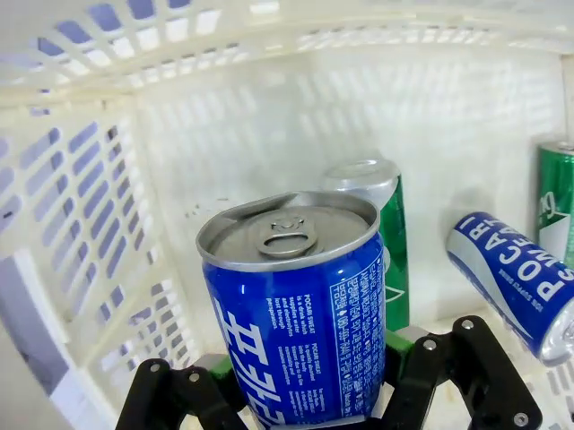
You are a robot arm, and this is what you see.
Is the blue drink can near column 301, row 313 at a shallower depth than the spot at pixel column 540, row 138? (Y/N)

Y.

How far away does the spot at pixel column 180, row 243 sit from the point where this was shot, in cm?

24.1 cm.

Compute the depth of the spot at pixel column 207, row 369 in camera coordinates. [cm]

10.6 cm.

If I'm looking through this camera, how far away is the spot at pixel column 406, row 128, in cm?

21.2 cm.

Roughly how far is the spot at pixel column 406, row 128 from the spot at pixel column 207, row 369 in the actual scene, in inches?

7.7 in.

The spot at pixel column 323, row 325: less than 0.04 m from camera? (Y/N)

N.

